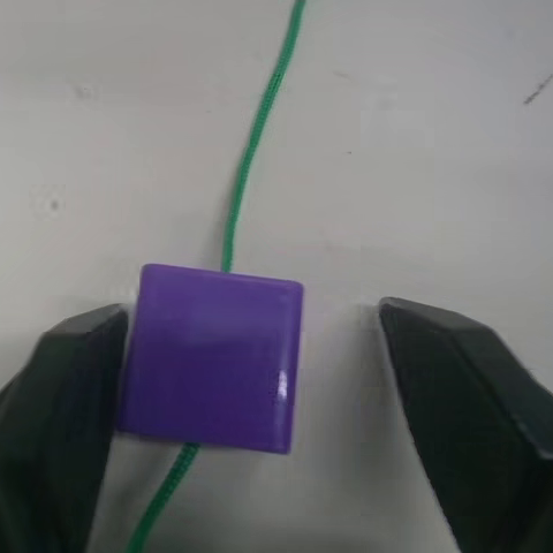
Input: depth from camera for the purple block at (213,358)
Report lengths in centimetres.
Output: 8.2 centimetres
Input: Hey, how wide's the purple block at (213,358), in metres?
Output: 0.031 metres
